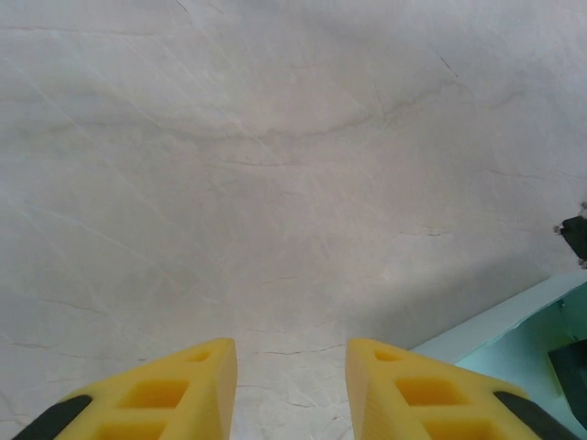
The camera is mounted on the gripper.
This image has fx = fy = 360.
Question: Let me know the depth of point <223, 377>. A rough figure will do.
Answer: 8cm

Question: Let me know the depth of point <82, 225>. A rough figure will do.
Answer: 15cm

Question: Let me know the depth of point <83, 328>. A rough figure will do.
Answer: 14cm

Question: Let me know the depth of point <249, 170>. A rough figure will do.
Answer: 18cm

